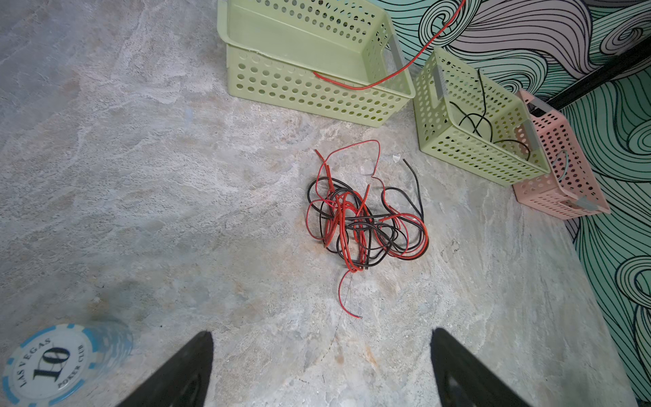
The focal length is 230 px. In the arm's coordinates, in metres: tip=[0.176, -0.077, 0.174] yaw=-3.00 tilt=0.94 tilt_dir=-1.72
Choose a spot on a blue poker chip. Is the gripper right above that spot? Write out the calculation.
Blue poker chip: at (51, 365)
Where the gripper would land: (256, 328)
Offset right in the image ≈ -0.126 m
Offset up in the image ≈ -0.014 m
Image right, in the arm's axes = (cos(yaw), sin(yaw)) = (cos(-3.00), sin(-3.00)) = (-0.990, -0.141)
Image up, in the arm's axes = (-sin(yaw), cos(yaw)) = (0.141, -0.990)
Move = offset right * image right + offset up * image up = -0.126 * (-0.990, -0.141) + (-0.014) * (0.141, -0.990) = (0.123, 0.032) m
Goal = tip + move = (0.176, -0.077) + (0.123, 0.032) = (0.299, -0.045) m
Length of the move = sqrt(0.123^2 + 0.032^2) = 0.127 m
Lined up (within 0.02 m)? 0.127 >= 0.02, so no
